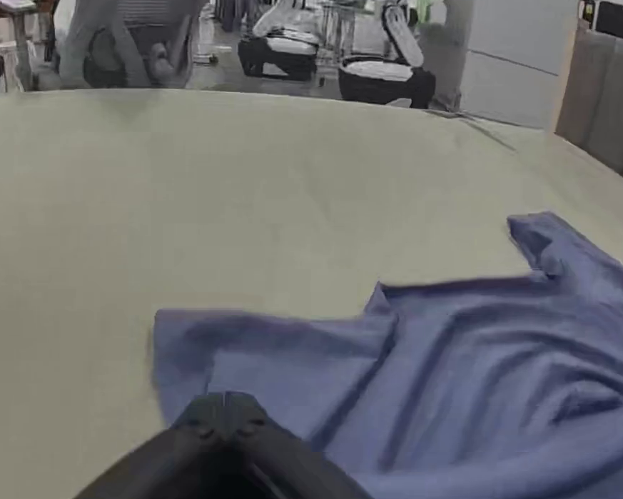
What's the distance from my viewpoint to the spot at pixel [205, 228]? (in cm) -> The camera is 40.7 cm from the spot at pixel [205, 228].
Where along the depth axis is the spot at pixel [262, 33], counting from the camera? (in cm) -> 328.0 cm from the camera.
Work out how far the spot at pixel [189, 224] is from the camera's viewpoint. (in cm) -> 41.0 cm, roughly.
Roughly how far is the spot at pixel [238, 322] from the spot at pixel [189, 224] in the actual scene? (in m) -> Roughly 0.171 m in a straight line.
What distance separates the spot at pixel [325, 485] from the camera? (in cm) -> About 7.4 cm from the camera.
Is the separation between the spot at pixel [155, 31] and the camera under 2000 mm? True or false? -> True.
